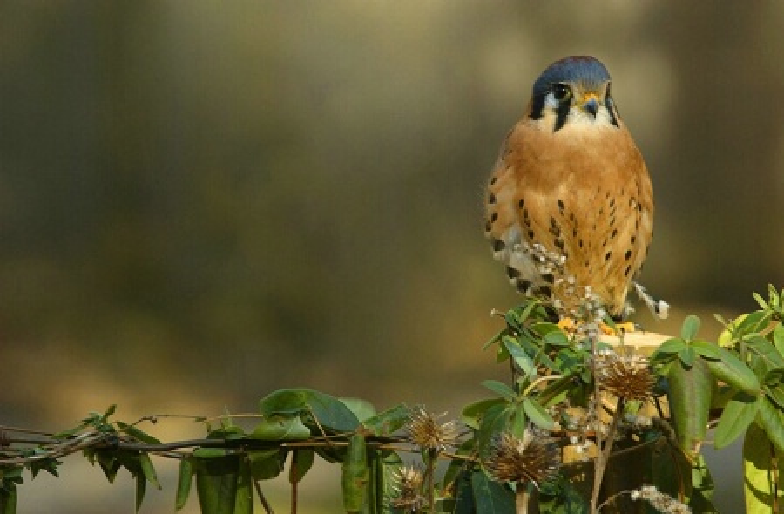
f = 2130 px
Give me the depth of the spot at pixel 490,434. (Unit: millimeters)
approx. 715 millimeters
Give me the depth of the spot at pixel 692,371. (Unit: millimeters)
approx. 706 millimeters
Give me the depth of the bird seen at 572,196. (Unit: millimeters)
approx. 990 millimeters
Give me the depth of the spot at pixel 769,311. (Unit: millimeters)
approx. 758 millimeters
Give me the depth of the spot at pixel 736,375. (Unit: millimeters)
approx. 707 millimeters
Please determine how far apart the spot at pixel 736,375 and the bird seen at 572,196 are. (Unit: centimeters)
approx. 29.3 centimeters
